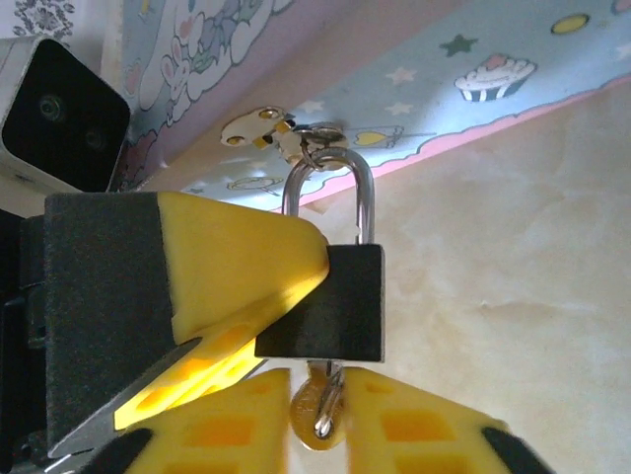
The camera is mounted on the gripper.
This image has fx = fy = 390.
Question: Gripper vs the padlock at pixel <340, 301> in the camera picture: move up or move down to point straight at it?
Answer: up

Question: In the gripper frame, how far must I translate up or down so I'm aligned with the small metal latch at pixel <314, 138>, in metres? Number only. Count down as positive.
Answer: -0.050

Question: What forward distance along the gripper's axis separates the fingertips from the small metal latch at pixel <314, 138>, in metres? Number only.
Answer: 0.045

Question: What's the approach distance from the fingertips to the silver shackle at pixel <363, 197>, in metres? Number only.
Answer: 0.031

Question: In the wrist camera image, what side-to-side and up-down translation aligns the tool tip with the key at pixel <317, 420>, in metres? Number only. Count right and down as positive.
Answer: [0.000, 0.005]

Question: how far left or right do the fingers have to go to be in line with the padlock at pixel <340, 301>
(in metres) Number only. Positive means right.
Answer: 0.005

